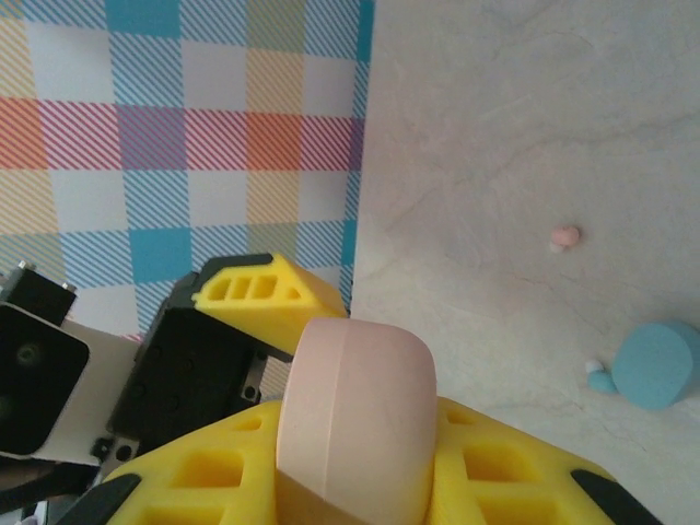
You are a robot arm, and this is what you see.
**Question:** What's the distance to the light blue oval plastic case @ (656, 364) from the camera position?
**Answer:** 26.3 cm

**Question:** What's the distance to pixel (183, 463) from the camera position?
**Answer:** 6.5 cm

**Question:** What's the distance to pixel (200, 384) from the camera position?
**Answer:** 18.6 cm

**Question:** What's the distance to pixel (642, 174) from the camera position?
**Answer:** 28.4 cm

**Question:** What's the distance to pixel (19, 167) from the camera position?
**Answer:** 55.2 cm

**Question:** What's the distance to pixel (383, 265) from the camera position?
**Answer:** 62.5 cm

